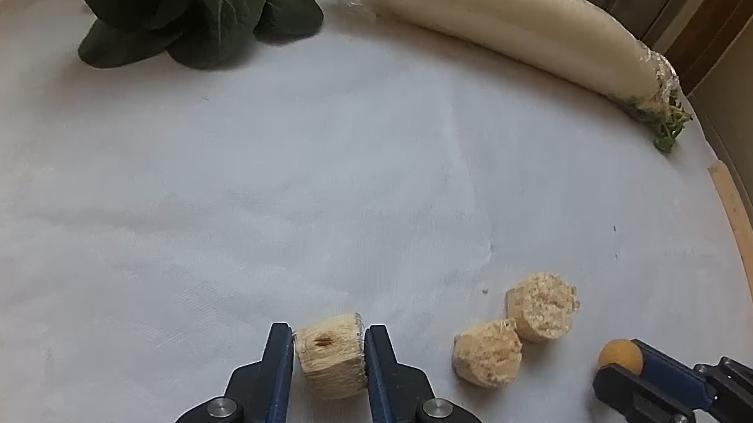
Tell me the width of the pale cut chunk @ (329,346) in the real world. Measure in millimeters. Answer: Just about 19 mm.
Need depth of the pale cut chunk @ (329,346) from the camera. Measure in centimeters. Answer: 11.1 cm from the camera.
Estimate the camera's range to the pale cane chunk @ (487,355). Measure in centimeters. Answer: It's roughly 12.8 cm from the lens.
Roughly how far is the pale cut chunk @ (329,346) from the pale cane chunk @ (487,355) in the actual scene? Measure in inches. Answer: Around 2.4 in, point to point.
